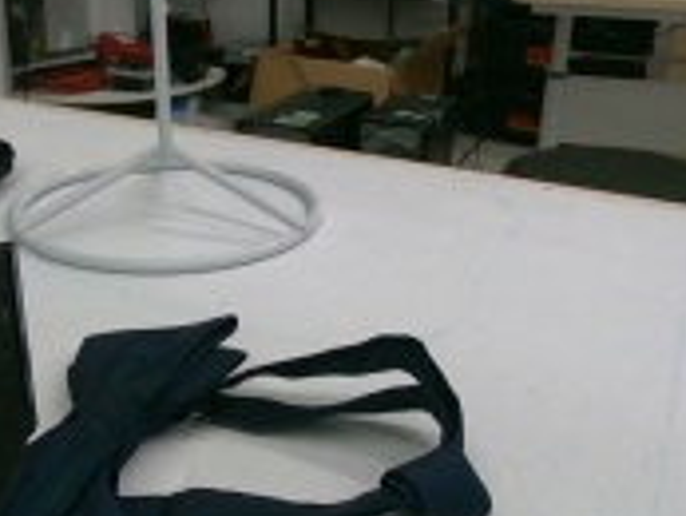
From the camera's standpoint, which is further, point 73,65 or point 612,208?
point 73,65

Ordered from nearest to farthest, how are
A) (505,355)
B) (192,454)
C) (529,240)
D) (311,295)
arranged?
(192,454) → (505,355) → (311,295) → (529,240)

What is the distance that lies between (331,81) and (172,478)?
2500mm

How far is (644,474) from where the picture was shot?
22.3cm

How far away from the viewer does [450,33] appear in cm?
275.0

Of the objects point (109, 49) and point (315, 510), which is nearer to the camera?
point (315, 510)

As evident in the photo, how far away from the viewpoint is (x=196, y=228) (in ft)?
1.201

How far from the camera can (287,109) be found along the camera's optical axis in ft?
5.882

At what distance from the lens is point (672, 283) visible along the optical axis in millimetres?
333

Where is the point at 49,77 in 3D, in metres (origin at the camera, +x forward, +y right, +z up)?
(2.939, -1.025, 0.629)

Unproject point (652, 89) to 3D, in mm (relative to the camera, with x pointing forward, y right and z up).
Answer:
(1791, 625, 343)

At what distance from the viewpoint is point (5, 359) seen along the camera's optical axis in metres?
0.092

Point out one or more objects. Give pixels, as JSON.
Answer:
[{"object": "dark navy bow tie", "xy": [224, 442]}]

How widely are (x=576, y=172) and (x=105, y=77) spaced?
2.122m

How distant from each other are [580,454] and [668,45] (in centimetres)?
233.7

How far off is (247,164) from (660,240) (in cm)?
19.8

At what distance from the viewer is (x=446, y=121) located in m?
1.922

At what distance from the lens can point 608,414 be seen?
248mm
